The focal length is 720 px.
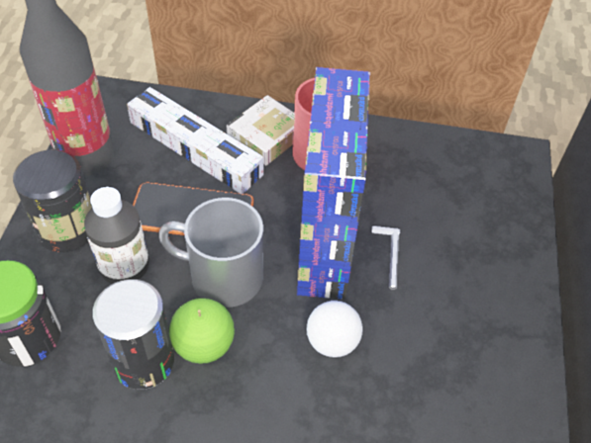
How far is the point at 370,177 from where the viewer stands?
96.6 cm

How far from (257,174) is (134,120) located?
19.9 centimetres

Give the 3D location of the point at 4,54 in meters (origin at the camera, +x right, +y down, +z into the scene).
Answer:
(-0.955, -0.547, 2.371)

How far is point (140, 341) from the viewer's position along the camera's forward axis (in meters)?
0.691

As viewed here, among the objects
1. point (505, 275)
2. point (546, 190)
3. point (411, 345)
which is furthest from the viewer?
point (546, 190)

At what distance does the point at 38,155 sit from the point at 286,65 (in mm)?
660

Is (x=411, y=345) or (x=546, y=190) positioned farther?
(x=546, y=190)

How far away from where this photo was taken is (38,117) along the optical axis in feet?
7.234

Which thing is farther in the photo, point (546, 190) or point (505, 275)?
point (546, 190)

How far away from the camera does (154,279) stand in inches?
33.83

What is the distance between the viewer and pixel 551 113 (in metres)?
2.288

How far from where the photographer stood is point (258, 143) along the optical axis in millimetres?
959

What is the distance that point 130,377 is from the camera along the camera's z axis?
74.8 cm

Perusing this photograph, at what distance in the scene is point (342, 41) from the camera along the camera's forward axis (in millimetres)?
1312

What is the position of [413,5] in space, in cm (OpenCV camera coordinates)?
(20.2, -37.1, 122.7)

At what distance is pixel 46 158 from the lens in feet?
2.699

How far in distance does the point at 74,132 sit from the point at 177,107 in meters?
0.153

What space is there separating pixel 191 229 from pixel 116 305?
14.4 centimetres

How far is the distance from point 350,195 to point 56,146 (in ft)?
1.392

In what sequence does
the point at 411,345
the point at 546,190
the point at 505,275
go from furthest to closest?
the point at 546,190 > the point at 505,275 > the point at 411,345

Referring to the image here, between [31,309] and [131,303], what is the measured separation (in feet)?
0.363

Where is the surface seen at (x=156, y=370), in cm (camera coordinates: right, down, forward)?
(-14.4, 15.4, 75.1)
